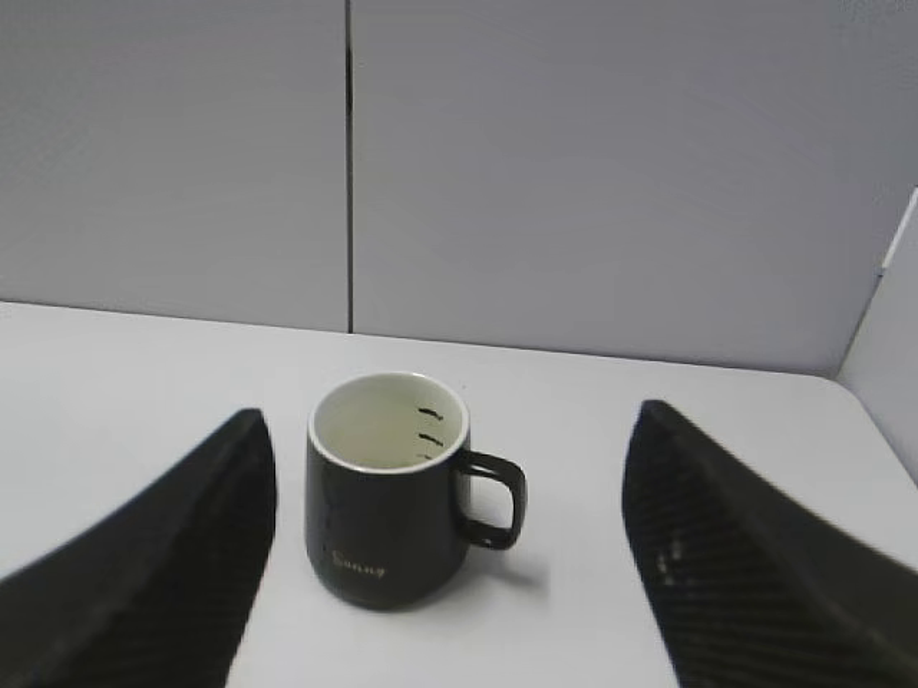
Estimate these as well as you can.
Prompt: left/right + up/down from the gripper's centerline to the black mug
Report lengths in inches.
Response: left: 1.0 inches, then down: 5.2 inches

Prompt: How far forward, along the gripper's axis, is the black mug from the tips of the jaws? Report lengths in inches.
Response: around 6.2 inches

